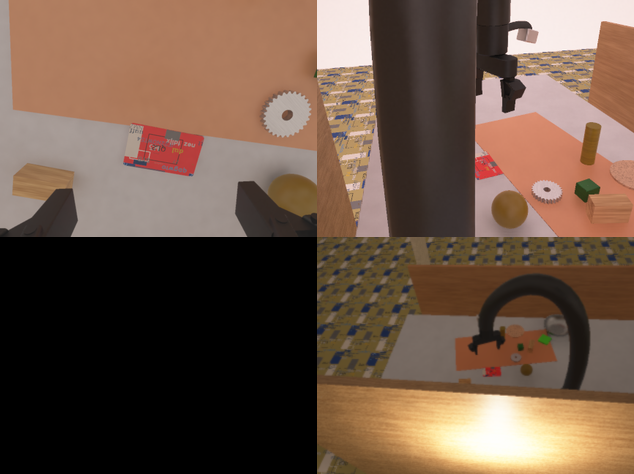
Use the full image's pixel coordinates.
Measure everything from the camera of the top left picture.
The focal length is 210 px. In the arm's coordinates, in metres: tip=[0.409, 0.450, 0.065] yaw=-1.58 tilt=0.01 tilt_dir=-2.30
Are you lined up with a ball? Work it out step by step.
Ball: at (294, 194)
Going straight down, the gripper lands at: (153, 127)
Gap right in the image ≈ 0.146 m
Gap up in the image ≈ -0.066 m
Image right, in the arm's axes = (cos(yaw), sin(yaw)) = (cos(-1.58), sin(-1.58)) = (-0.009, -1.000)
Image up, in the arm's axes = (-sin(yaw), cos(yaw)) = (1.000, -0.009)
Move = gap right × image right + gap up × image up = 0.146 × (-0.009, -1.000) + (-0.066) × (1.000, -0.009) = (-0.067, -0.145) m
New position = tip + move = (0.409, 0.450) + (-0.067, -0.145) = (0.342, 0.305) m
Distance to move = √((-0.067)² + (-0.145)²) = 0.160 m
Lined up (within 0.02 m)? 0.160 ≥ 0.02, so no
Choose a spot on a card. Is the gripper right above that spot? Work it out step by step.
Card: at (162, 149)
Going straight down, the gripper lands at: (153, 127)
Gap right in the image ≈ 0.010 m
Gap up in the image ≈ -0.028 m
Image right, in the arm's axes = (cos(yaw), sin(yaw)) = (cos(-1.58), sin(-1.58)) = (-0.009, -1.000)
Image up, in the arm's axes = (-sin(yaw), cos(yaw)) = (1.000, -0.009)
Move = gap right × image right + gap up × image up = 0.010 × (-0.009, -1.000) + (-0.028) × (1.000, -0.009) = (-0.028, -0.010) m
New position = tip + move = (0.409, 0.450) + (-0.028, -0.010) = (0.381, 0.440) m
Distance to move = √((-0.028)² + (-0.010)²) = 0.030 m
Lined up (within 0.02 m)? 0.030 ≥ 0.02, so no
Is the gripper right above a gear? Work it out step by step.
Gear: at (293, 116)
Going straight down, the gripper lands at: (153, 127)
Gap right in the image ≈ 0.154 m
Gap up in the image ≈ 0.010 m
Image right, in the arm's axes = (cos(yaw), sin(yaw)) = (cos(-1.58), sin(-1.58)) = (-0.009, -1.000)
Image up, in the arm's axes = (-sin(yaw), cos(yaw)) = (1.000, -0.009)
Move = gap right × image right + gap up × image up = 0.154 × (-0.009, -1.000) + 0.010 × (1.000, -0.009) = (0.009, -0.154) m
New position = tip + move = (0.409, 0.450) + (0.009, -0.154) = (0.418, 0.296) m
Distance to move = √(0.009² + (-0.154)²) = 0.154 m
Lined up (within 0.02 m)? 0.154 ≥ 0.02, so no
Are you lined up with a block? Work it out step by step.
Block: at (40, 181)
Going straight down, the gripper lands at: (153, 127)
Gap right in the image ≈ -0.121 m
Gap up in the image ≈ -0.047 m
Image right, in the arm's axes = (cos(yaw), sin(yaw)) = (cos(-1.58), sin(-1.58)) = (-0.009, -1.000)
Image up, in the arm's axes = (-sin(yaw), cos(yaw)) = (1.000, -0.009)
Move = gap right × image right + gap up × image up = -0.121 × (-0.009, -1.000) + (-0.047) × (1.000, -0.009) = (-0.046, 0.121) m
New position = tip + move = (0.409, 0.450) + (-0.046, 0.121) = (0.363, 0.571) m
Distance to move = √((-0.046)² + 0.121²) = 0.129 m
Lined up (within 0.02 m)? 0.129 ≥ 0.02, so no
